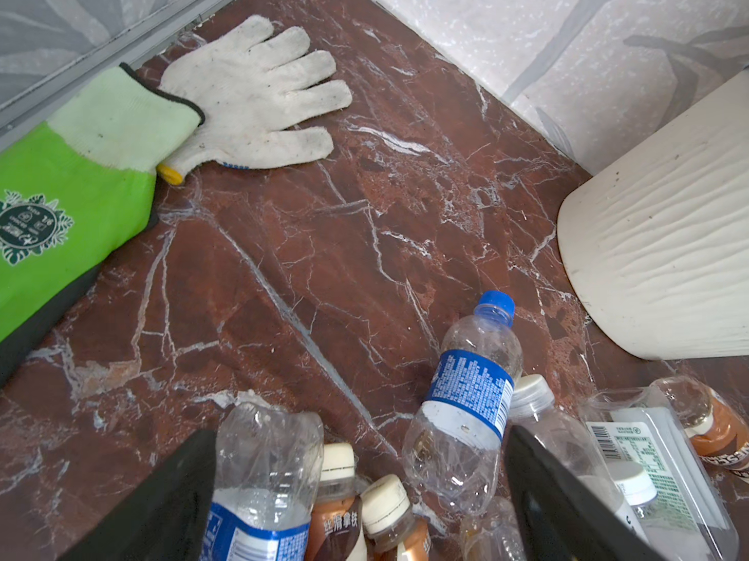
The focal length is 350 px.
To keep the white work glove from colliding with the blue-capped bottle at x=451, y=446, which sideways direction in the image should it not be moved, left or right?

right

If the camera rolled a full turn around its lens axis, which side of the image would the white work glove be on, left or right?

left

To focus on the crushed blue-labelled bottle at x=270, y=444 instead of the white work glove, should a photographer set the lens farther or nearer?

nearer

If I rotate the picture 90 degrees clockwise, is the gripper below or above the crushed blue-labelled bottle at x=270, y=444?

below

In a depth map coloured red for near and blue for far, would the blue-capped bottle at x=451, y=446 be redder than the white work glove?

yes

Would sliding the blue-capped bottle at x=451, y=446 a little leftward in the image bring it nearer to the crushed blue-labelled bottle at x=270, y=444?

yes

